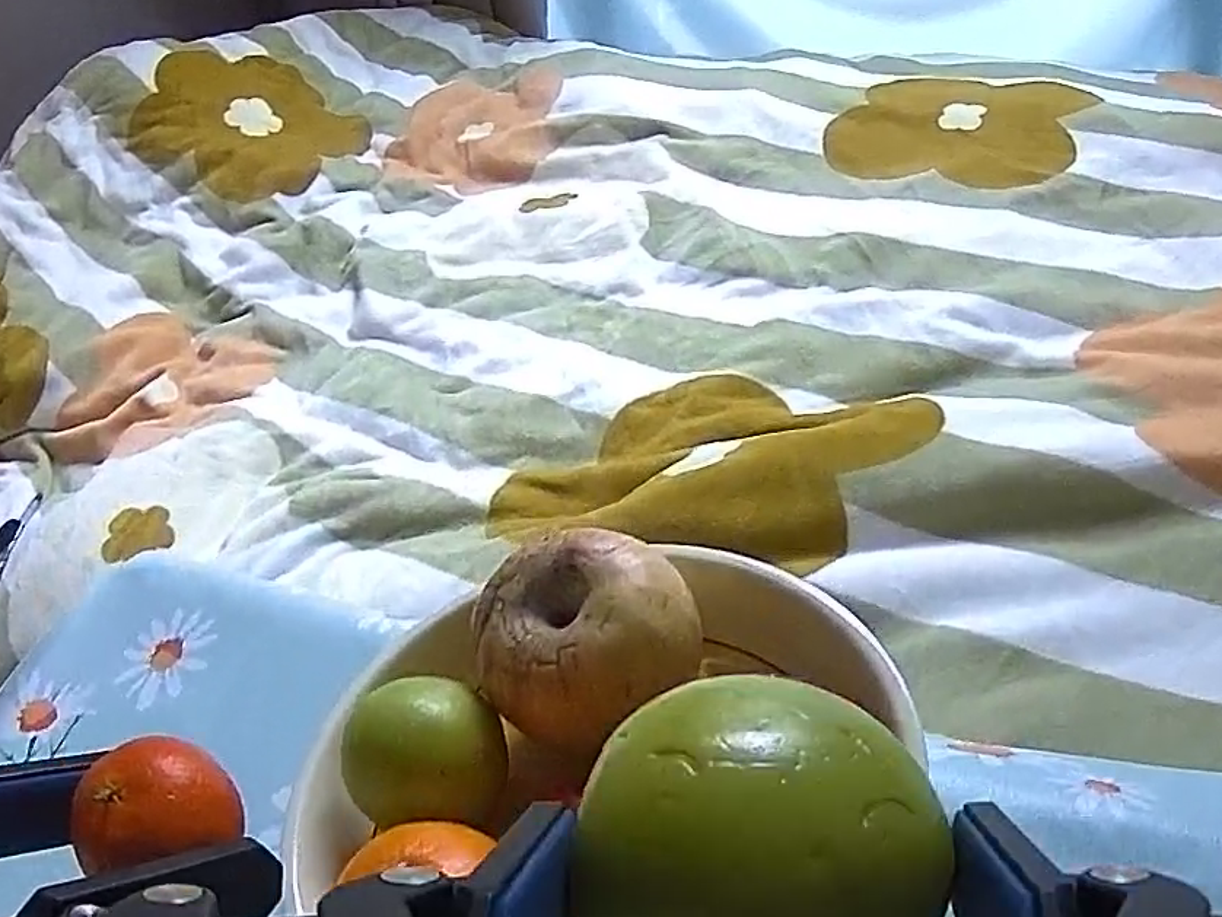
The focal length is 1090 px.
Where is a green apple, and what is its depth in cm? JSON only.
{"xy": [761, 852], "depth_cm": 12.1}
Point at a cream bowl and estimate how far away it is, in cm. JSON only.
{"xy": [761, 614], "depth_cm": 36.3}
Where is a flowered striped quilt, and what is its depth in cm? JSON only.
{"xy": [1216, 423], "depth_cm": 68.1}
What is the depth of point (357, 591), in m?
0.70
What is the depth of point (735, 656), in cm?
37.2
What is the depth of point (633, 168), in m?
1.06
